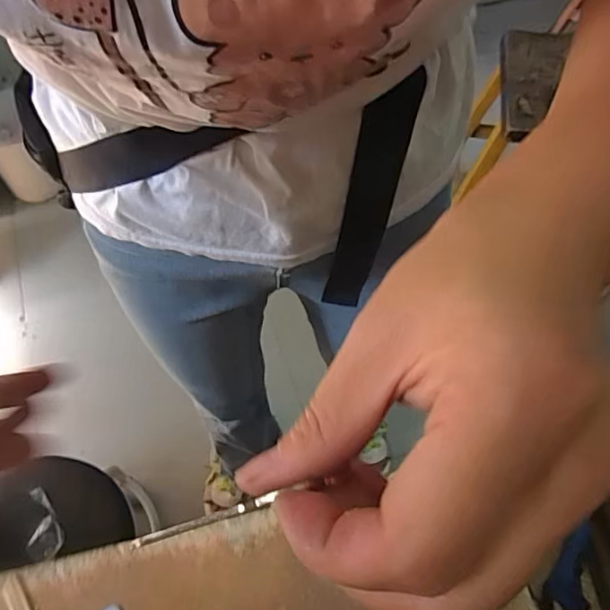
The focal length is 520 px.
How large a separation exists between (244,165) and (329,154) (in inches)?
2.13

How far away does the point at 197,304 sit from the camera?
0.483 metres

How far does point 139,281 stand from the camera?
1.511 feet

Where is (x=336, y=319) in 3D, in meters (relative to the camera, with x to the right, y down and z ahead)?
(0.034, 0.019, 0.585)

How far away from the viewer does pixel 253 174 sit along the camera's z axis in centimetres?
33.6

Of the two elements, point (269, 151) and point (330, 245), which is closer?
point (269, 151)

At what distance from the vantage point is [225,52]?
0.200 meters

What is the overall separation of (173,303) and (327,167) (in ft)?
0.676

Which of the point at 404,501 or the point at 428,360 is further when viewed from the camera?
the point at 428,360

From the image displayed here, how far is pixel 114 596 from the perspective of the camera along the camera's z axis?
0.653ft

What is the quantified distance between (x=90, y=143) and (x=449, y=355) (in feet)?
1.077

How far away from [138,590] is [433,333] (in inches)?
6.78

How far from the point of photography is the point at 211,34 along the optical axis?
0.193 m

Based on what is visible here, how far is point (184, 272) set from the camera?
17.58 inches

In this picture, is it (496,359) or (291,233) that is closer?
(496,359)

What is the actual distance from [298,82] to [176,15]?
6.7 cm

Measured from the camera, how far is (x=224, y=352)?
0.572 metres

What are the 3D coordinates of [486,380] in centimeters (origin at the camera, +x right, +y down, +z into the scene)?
(3.1, 1.4, 9.3)

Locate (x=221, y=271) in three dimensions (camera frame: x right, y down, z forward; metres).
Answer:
(-0.072, -0.027, 0.446)

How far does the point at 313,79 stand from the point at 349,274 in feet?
0.670

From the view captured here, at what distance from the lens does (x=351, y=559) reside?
9.4cm

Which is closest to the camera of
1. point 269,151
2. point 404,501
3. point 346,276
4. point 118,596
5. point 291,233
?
point 404,501

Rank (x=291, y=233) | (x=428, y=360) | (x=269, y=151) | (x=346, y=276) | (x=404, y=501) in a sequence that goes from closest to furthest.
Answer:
(x=404, y=501), (x=428, y=360), (x=269, y=151), (x=291, y=233), (x=346, y=276)
